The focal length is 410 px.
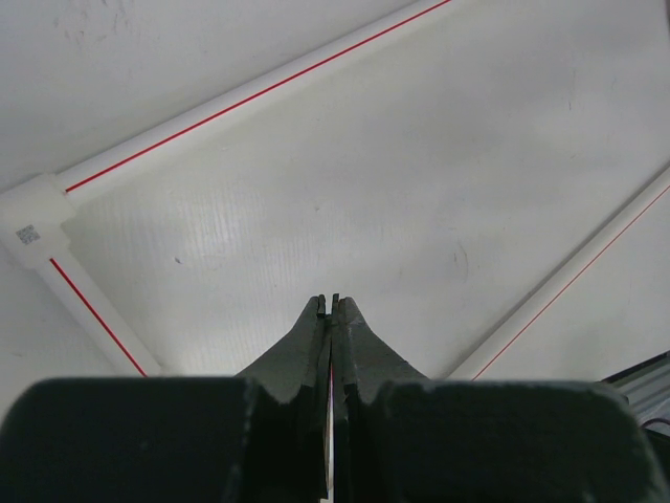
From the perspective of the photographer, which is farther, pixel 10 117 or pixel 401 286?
pixel 401 286

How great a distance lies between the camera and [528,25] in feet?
1.611

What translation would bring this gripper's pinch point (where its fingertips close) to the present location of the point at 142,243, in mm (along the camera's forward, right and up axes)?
(176, -154, 29)

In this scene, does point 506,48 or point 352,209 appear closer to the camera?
point 352,209

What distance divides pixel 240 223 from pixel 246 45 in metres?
0.151

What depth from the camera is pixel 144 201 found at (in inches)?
12.73

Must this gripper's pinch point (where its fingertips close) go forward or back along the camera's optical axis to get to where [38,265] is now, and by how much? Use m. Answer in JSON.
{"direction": "forward", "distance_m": 0.122}

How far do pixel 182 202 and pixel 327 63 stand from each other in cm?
17.7

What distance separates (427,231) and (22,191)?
0.356m

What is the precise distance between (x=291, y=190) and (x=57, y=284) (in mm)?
196

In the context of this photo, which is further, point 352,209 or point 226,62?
point 352,209

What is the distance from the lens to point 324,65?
36.5 centimetres

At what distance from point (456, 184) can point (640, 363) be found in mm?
487

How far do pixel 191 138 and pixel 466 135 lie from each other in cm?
30.2

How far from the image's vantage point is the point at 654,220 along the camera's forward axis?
2.107 feet

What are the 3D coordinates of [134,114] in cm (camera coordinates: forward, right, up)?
(31.4, -15.8, 11.1)

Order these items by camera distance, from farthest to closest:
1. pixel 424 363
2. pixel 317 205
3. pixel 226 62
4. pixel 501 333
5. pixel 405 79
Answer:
pixel 501 333
pixel 424 363
pixel 405 79
pixel 317 205
pixel 226 62

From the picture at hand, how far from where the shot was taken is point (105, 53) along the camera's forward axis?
303 millimetres

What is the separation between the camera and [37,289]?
0.965 ft

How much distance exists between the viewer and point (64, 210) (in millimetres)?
277

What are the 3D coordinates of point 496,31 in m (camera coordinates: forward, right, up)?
(0.470, 0.183, 0.261)

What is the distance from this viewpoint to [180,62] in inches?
12.81

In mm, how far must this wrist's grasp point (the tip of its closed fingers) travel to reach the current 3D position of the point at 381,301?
288

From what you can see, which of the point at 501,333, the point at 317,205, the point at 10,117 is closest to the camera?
the point at 10,117

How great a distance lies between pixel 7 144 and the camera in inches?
11.10

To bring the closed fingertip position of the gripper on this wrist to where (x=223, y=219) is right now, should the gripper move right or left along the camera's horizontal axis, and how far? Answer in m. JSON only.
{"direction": "left", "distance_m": 0.097}

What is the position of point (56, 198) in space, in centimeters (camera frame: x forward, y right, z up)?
(27.1, -18.8, 4.0)
